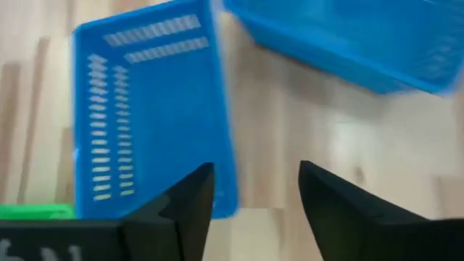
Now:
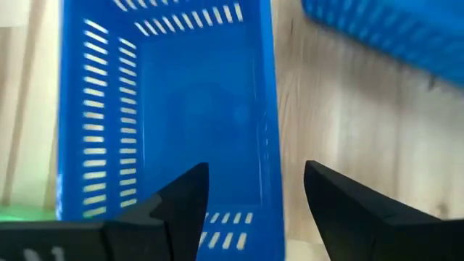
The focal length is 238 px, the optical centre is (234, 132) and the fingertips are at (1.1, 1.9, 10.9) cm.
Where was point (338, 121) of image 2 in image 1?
[281, 118]
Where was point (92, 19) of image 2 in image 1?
[95, 53]
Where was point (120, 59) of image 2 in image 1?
[116, 82]
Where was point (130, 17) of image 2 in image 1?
[122, 50]
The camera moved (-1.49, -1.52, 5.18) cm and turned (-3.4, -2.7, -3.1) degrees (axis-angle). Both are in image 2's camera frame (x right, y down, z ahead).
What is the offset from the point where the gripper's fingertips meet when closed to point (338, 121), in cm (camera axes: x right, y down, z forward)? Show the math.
In image 1: (281, 118)
Lens distortion: small
Without the rotation = (281, 118) rotated by (3.4, 2.7, 3.1) degrees = (294, 106)
Shift in x = 294 - 338 = -44 px
Pixels from centre = 294 - 234 = 60 px
Depth = (focal length * move right - pixels from centre * move ahead) / shift = (238 * (-1.49) - 60 * 5.18) / (-44) = (-354.62 - 310.8) / (-44) = -665.42 / (-44) = 15.1 cm
Right of the camera = (x - centre x) * depth / focal length = (338 - 234) * 15.1 / 238 = 6.6 cm
Down from the camera = (y - centre y) * depth / focal length = (121 - 132) * 15.1 / 238 = -0.7 cm
Offset = (right, down, depth) - fingertips = (6.6, -0.7, 15.1) - (1.1, 1.9, 10.9) = (5.5, -2.6, 4.2) cm
If I closed now, would that point be between the fingertips? no
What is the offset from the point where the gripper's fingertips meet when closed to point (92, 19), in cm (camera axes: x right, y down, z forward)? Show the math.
In image 1: (95, 53)
Lens distortion: small
Without the rotation = (95, 53) rotated by (3.4, 2.7, 3.1) degrees = (112, 32)
Shift in x = 112 - 92 = 20 px
Pixels from centre = 112 - 234 = -122 px
Depth = (focal length * move right - pixels from centre * move ahead) / shift = (238 * (-1.49) - (-122) * 5.18) / 20 = (-354.62 - (-631.96)) / 20 = 277.34 / 20 = 13.9 cm
Right of the camera = (x - centre x) * depth / focal length = (92 - 234) * 13.9 / 238 = -8.3 cm
Down from the camera = (y - centre y) * depth / focal length = (19 - 132) * 13.9 / 238 = -6.6 cm
Offset = (right, down, depth) - fingertips = (-8.3, -6.6, 13.9) - (1.1, 1.9, 10.9) = (-9.4, -8.5, 3.0) cm
If I closed now, would that point be between the fingertips? no
